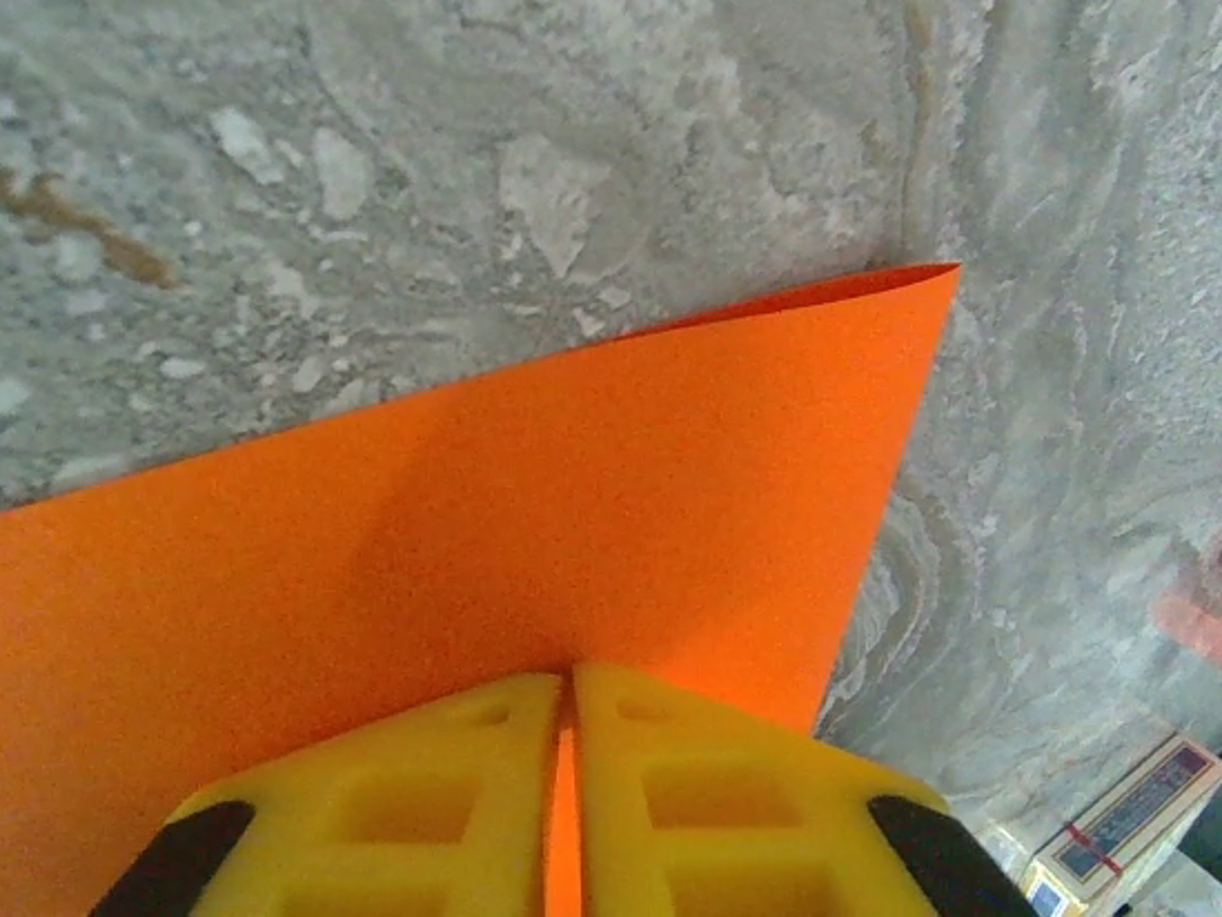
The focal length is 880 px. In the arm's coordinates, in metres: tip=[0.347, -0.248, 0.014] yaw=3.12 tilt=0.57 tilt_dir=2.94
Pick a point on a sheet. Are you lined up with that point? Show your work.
Sheet: at (488, 517)
Spot straight below the gripper: (555, 712)
Gap right in the image ≈ -0.008 m
Gap up in the image ≈ 0.031 m
Image right, in the arm's axes = (cos(yaw), sin(yaw)) = (cos(3.12), sin(3.12)) = (-1.000, 0.022)
Image up, in the arm's axes = (-sin(yaw), cos(yaw)) = (-0.022, -1.000)
Move = gap right × image right + gap up × image up = -0.008 × (-1.000, 0.022) + 0.031 × (-0.022, -1.000) = (0.007, -0.031) m
New position = tip + move = (0.347, -0.248) + (0.007, -0.031) = (0.354, -0.279) m
Length of the move = √(0.007² + (-0.031)²) = 0.032 m
Lined up (within 0.02 m)? 0.032 ≥ 0.02, so no
